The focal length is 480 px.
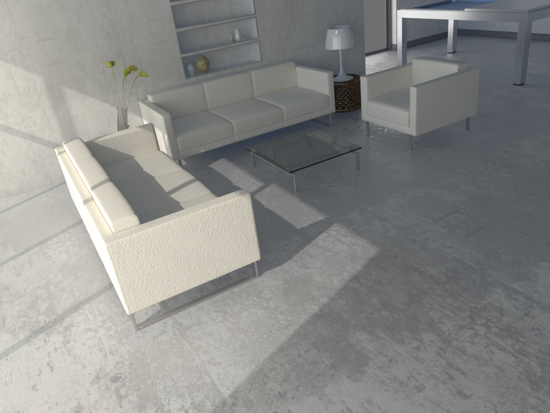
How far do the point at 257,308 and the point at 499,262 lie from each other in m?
1.42

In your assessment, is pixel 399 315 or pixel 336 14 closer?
pixel 399 315

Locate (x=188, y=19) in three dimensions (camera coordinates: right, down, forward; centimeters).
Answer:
(-92, -200, 509)

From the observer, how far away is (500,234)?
3.00m

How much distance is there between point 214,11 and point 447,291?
4006 millimetres

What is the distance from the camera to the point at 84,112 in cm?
469

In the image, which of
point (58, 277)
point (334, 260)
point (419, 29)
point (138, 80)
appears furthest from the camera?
point (419, 29)

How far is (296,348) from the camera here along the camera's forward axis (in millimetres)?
2345

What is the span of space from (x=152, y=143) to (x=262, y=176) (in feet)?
3.25

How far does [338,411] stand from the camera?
1.99 m

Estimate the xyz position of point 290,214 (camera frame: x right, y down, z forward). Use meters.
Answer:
(0.12, 0.06, 3.57)

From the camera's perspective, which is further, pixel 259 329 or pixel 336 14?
pixel 336 14

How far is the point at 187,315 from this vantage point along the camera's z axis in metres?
2.67

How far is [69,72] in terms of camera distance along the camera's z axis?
450cm

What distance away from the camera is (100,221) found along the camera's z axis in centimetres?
251

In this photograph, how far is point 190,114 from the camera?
16.4ft

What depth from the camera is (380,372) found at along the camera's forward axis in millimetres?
2146

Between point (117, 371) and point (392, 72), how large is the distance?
3.72m

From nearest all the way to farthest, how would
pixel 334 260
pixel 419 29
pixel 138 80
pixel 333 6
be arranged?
pixel 334 260, pixel 138 80, pixel 333 6, pixel 419 29

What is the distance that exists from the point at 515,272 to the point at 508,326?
1.51ft

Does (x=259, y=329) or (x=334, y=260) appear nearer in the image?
(x=259, y=329)

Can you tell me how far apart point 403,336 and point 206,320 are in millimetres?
1042

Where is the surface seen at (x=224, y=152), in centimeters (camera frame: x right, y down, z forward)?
(-52, -56, 493)
